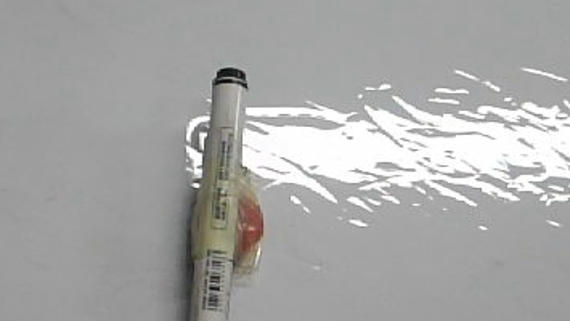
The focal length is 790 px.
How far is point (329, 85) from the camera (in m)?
0.366
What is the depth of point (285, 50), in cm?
37.2
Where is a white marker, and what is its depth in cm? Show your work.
Position in the image: (215, 209)
Edge pixels: (195, 212), (236, 215)
Size in pixels = sqrt((236 - 195)**2 + (215 - 212)**2) = 41 px
Real size ~ 1.7 cm
Depth = focal length * real size / size in pixels = 790 * 1.7 / 41 = 32.8 cm
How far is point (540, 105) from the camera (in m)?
0.370
